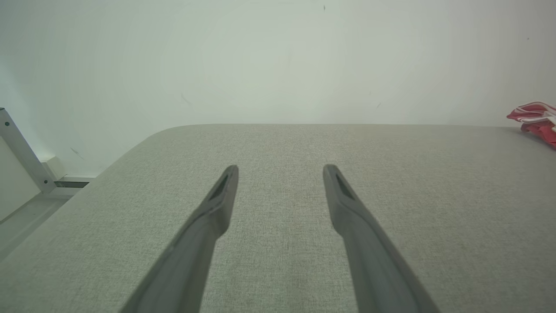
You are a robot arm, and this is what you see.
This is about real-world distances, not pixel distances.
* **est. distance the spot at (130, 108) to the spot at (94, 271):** 64.0 cm
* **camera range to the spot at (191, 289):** 6.1 cm
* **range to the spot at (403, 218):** 23.8 cm
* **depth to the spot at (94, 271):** 19.8 cm
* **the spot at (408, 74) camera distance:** 59.6 cm
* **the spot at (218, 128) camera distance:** 49.2 cm
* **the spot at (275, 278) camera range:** 19.5 cm
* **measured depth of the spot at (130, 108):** 68.0 cm
